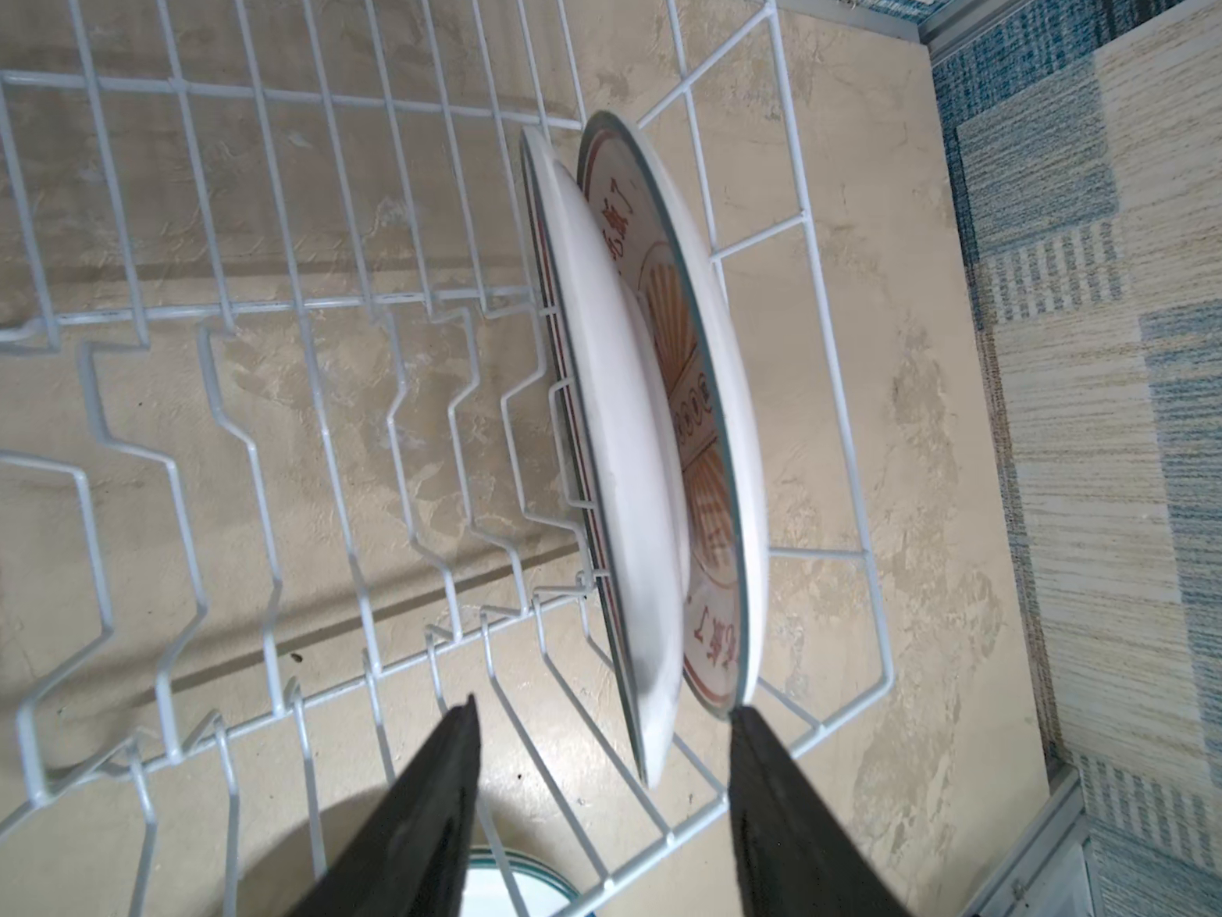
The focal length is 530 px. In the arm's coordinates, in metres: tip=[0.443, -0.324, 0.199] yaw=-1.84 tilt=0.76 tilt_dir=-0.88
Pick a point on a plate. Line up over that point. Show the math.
Plate: at (625, 458)
Spot straight below the gripper: (418, 600)
Error right in the image ≈ 0.006 m
Error up in the image ≈ 0.047 m
Image right, in the arm's axes = (cos(yaw), sin(yaw)) = (cos(-1.84), sin(-1.84)) = (-0.266, -0.964)
Image up, in the arm's axes = (-sin(yaw), cos(yaw)) = (0.964, -0.266)
Move = error right × image right + error up × image up = 0.006 × (-0.266, -0.964) + 0.047 × (0.964, -0.266) = (0.044, -0.018) m
Goal = tip + move = (0.443, -0.324) + (0.044, -0.018) = (0.487, -0.342) m
Distance to move = √(0.044² + (-0.018)²) = 0.048 m
Lined up to begin with (within 0.02 m)? 0.048 ≥ 0.02, so no
